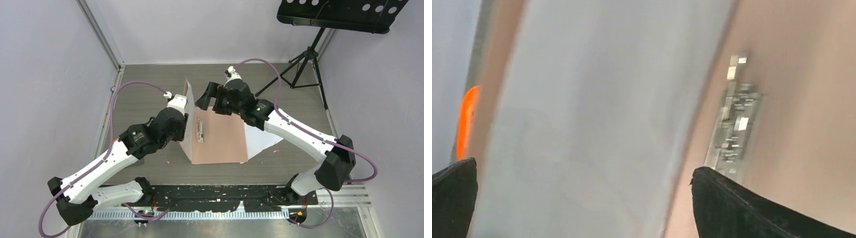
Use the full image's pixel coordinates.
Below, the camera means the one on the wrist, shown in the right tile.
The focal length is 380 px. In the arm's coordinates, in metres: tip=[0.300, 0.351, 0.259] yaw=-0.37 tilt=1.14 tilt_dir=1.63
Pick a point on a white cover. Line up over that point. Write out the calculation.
White cover: pixel (601, 119)
Spot straight below the gripper: (773, 169)
Offset right in the image ≈ -0.070 m
Offset up in the image ≈ 0.035 m
Image right, in the arm's axes = (cos(yaw), sin(yaw)) = (cos(-0.37), sin(-0.37)) = (0.932, -0.362)
Image up, in the arm's axes = (-sin(yaw), cos(yaw)) = (0.362, 0.932)
Move = offset right · image right + offset up · image up = -0.070 · (0.932, -0.362) + 0.035 · (0.362, 0.932) = (-0.053, 0.058) m
Goal = tip + move = (0.300, 0.351) + (-0.053, 0.058) = (0.247, 0.409) m
Length of the move = √((-0.053)² + 0.058²) = 0.079 m
Lined up already (within 0.02 m)? 0.079 ≥ 0.02, so no
